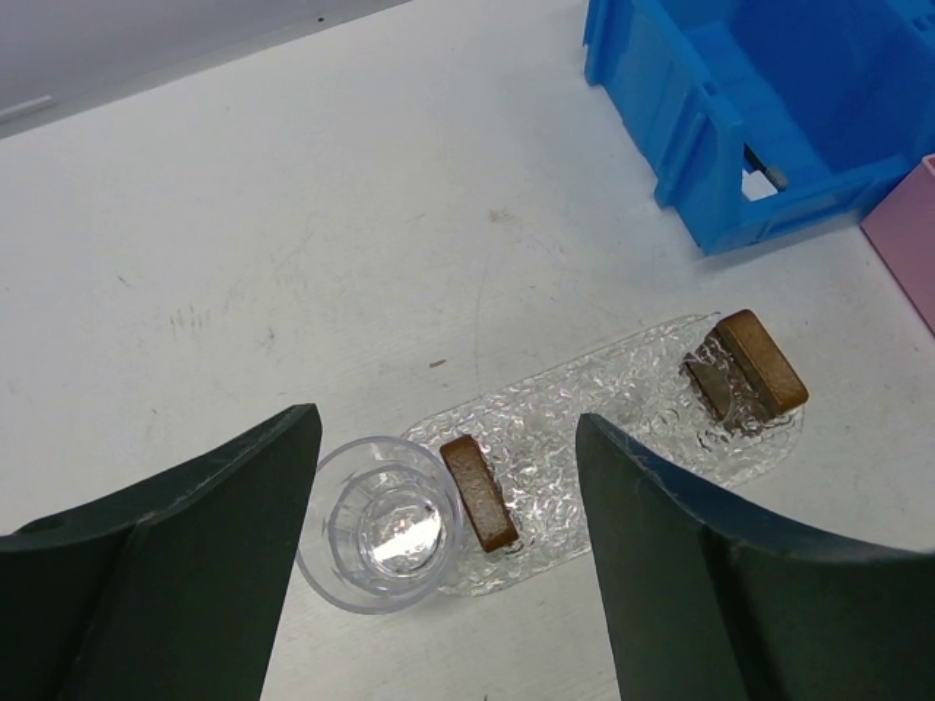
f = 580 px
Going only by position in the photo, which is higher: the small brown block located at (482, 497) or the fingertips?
the fingertips
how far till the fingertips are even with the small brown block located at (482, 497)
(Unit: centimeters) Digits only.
4.5
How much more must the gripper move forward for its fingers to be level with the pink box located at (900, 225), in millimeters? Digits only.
239
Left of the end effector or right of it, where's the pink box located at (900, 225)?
right
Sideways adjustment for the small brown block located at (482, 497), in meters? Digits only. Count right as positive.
0.013
